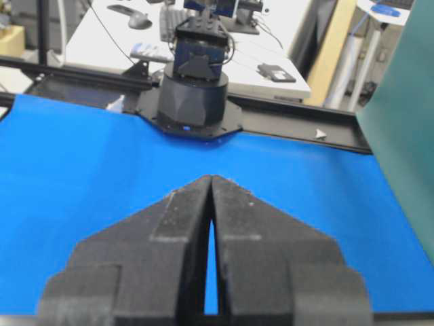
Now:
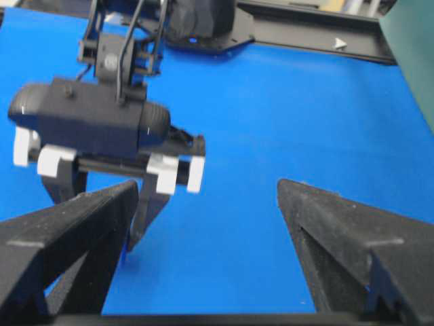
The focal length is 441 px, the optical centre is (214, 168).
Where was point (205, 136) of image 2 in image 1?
hidden
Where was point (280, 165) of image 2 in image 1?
hidden
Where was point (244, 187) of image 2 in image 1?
hidden
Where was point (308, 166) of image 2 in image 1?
hidden
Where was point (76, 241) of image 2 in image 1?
on the gripper
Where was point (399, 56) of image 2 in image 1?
[374, 147]
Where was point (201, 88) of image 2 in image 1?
[192, 171]
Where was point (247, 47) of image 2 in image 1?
[236, 135]
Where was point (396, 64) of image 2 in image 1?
[372, 154]
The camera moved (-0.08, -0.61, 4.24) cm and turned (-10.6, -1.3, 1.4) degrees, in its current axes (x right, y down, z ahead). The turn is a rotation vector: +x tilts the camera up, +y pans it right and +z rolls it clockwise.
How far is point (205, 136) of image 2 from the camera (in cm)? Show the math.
Same point in image 1: hidden, so can't triangulate
Depth by eye ~ 57.3 cm
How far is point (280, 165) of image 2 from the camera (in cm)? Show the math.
Same point in image 1: hidden, so can't triangulate
Depth by eye ~ 55.9 cm
